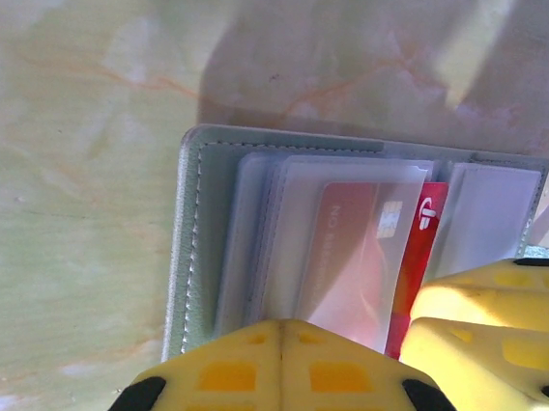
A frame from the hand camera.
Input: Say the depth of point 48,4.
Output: 60 mm
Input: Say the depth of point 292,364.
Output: 69 mm
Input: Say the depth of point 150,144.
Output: 75 mm
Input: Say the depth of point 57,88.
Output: 64 mm
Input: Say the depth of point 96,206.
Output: 73 mm
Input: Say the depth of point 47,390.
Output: 80 mm
